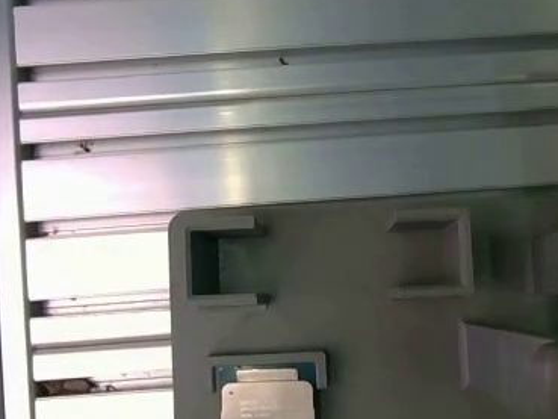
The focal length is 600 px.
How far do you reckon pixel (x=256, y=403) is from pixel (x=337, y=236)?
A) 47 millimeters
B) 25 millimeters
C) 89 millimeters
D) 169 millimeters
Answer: C)
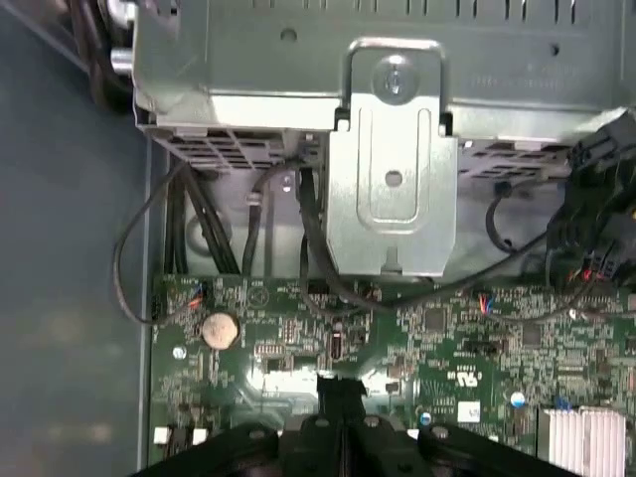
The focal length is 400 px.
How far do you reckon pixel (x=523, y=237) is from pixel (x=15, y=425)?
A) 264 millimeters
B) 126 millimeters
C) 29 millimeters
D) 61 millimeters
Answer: A)
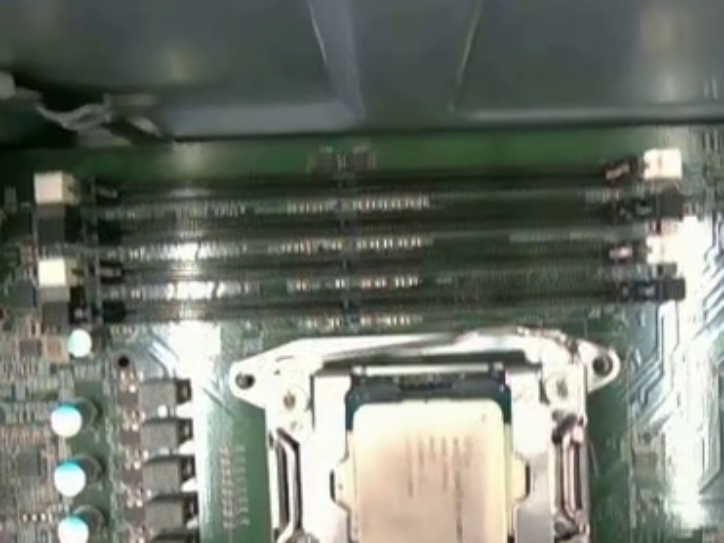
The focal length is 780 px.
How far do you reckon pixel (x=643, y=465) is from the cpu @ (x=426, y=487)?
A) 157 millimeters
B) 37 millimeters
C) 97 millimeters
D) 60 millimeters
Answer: D)
